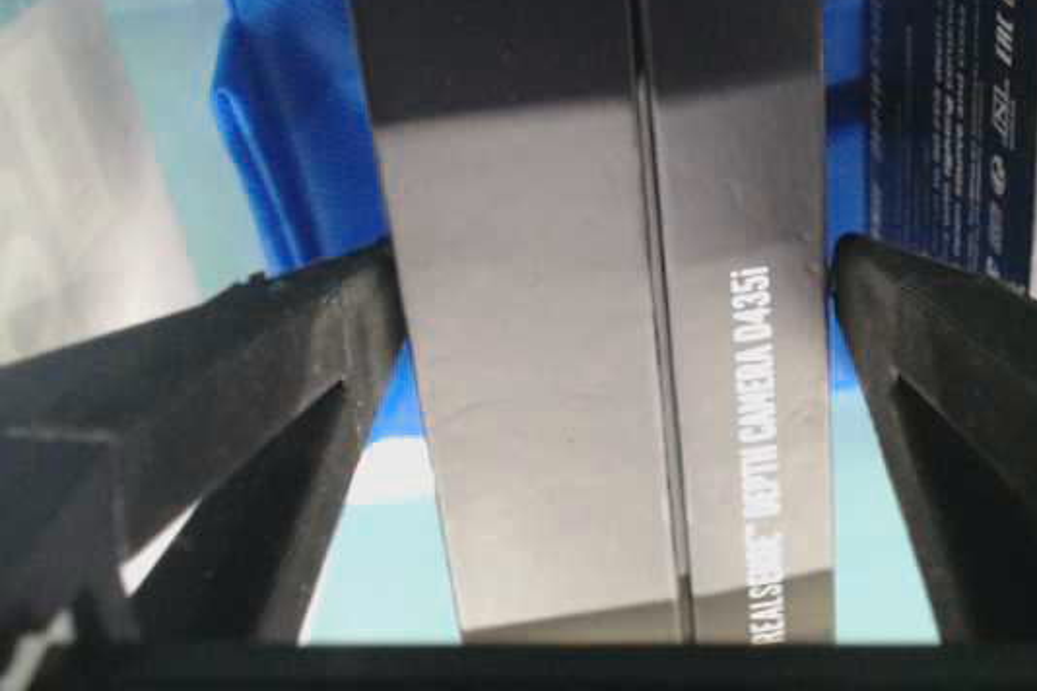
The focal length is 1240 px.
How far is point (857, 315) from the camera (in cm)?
15.4
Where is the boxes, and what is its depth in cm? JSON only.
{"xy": [585, 189], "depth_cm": 14.5}
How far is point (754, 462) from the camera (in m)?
0.163
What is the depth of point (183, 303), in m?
0.172
